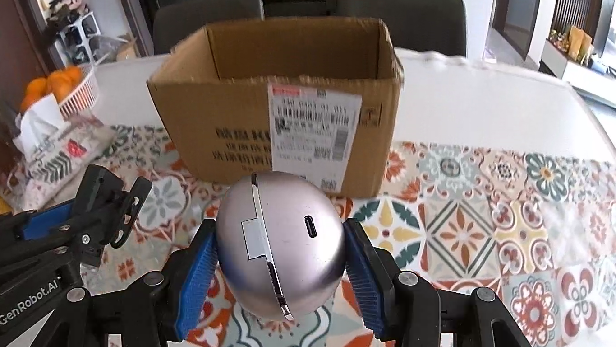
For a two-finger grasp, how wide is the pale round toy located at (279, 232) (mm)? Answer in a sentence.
The true width of the pale round toy located at (279, 232) is 47 mm.
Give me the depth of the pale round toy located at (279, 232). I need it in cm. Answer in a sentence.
Looking through the camera, the pale round toy located at (279, 232) is about 9.5 cm away.
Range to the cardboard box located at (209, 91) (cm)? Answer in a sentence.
The cardboard box located at (209, 91) has a depth from the camera of 23.2 cm.
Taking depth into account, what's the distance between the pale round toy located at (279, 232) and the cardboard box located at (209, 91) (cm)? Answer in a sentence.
The pale round toy located at (279, 232) and the cardboard box located at (209, 91) are 17.1 cm apart.
